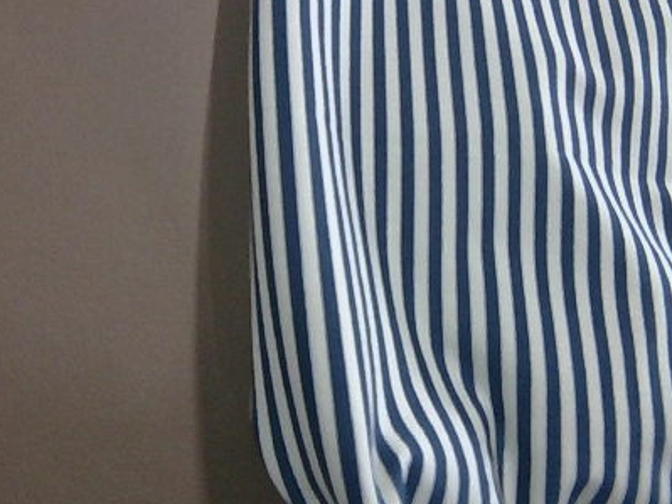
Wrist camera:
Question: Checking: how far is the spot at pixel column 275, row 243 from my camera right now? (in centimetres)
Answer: About 17.1 centimetres

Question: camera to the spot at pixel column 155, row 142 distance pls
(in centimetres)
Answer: About 17.3 centimetres

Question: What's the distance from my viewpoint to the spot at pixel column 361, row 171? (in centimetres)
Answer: About 18.6 centimetres

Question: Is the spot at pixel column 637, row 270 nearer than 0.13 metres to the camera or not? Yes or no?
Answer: No

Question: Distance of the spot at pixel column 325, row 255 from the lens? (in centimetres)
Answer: About 16.9 centimetres

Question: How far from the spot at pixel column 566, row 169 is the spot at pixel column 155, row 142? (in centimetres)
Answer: About 10.2 centimetres

